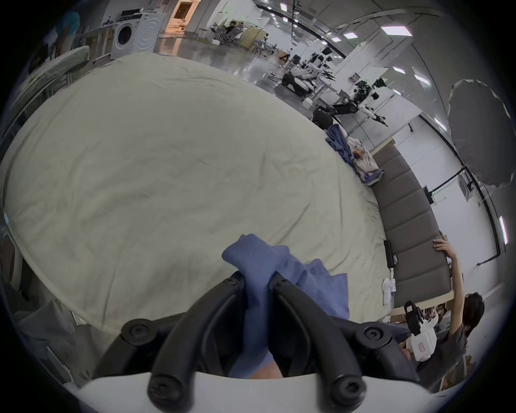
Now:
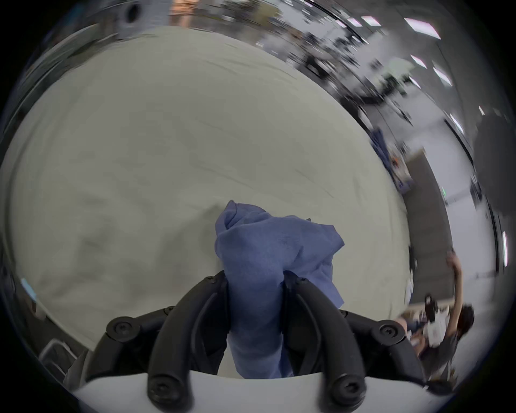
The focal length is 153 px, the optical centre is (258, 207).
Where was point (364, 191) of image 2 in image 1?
[281, 169]
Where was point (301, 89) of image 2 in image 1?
[226, 91]
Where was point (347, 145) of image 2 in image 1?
[268, 130]
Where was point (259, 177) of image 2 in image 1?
[128, 152]
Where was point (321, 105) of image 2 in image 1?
[248, 101]
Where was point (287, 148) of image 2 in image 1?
[168, 132]
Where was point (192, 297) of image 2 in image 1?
on the gripper
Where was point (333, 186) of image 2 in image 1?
[214, 159]
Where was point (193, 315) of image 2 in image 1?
on the gripper
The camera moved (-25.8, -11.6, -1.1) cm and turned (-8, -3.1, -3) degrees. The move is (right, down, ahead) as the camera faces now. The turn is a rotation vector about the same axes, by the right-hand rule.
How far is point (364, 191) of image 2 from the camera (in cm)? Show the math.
Same point in image 1: (281, 169)
Lens distortion: too large to triangulate
Estimated depth ≈ 43.5 cm
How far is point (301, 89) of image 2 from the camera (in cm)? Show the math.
Same point in image 1: (226, 91)
Lens distortion: too large to triangulate
Estimated depth ≈ 48.5 cm
